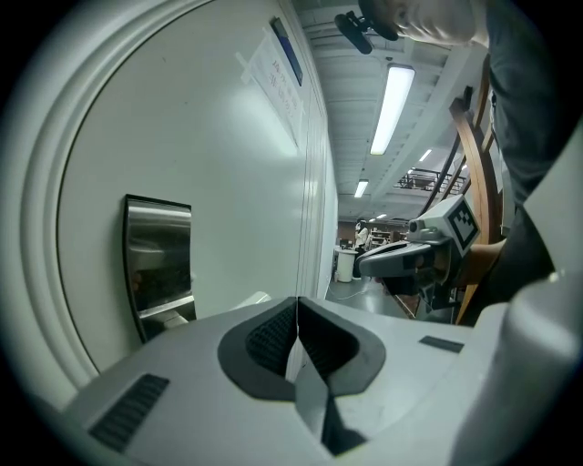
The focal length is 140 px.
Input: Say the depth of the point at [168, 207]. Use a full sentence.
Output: The estimated depth of the point at [168, 207] from the camera is 11.3 centimetres.
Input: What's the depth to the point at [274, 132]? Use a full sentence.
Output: From the lens, the point at [274, 132] is about 30.7 centimetres away.
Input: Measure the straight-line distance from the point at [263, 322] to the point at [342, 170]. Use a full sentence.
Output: The distance of the point at [263, 322] from the point at [342, 170] is about 324.7 centimetres.
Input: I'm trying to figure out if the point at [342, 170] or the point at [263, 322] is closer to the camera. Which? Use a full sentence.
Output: Between the point at [342, 170] and the point at [263, 322], the one that comes first in depth is the point at [263, 322].
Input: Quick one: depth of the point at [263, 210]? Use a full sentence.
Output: The camera depth at the point at [263, 210] is 30.7 centimetres.
